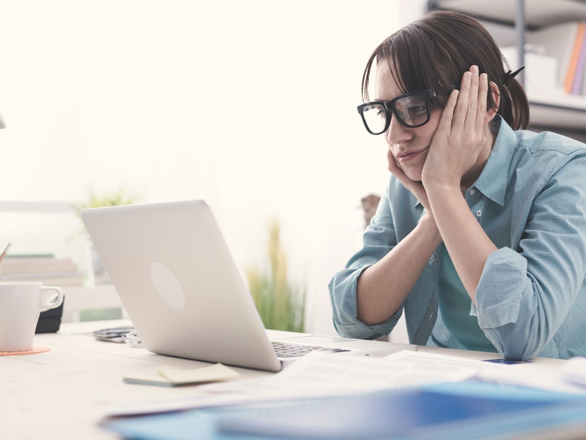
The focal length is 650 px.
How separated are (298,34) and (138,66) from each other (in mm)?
708

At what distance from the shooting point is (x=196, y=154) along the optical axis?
2623 mm

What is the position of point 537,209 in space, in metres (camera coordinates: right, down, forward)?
(0.43, -0.02, 1.15)

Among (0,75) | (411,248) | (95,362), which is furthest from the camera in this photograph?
(0,75)

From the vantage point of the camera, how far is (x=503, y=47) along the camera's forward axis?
2.86m

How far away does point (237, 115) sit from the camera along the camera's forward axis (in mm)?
2713

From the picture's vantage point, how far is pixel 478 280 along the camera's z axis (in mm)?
1047

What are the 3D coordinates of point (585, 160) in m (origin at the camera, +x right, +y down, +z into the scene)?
(0.54, -0.11, 1.19)

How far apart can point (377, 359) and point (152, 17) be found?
7.19 ft

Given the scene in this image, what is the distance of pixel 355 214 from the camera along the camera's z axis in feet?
9.56

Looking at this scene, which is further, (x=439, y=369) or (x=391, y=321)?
(x=391, y=321)

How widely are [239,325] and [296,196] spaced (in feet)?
6.63

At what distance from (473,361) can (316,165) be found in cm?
211

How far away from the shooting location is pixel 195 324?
90cm

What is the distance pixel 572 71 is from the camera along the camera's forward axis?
281 cm

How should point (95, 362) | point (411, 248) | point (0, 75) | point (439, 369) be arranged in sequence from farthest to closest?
point (0, 75) > point (411, 248) > point (95, 362) > point (439, 369)

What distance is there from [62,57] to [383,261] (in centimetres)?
190

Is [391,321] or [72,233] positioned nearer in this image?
[391,321]

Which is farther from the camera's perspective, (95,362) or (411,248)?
(411,248)

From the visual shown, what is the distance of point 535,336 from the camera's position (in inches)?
38.1

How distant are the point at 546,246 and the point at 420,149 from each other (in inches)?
12.9

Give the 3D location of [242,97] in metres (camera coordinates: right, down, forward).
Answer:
(-0.21, -0.52, 2.72)

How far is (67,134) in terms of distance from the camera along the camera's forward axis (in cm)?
264
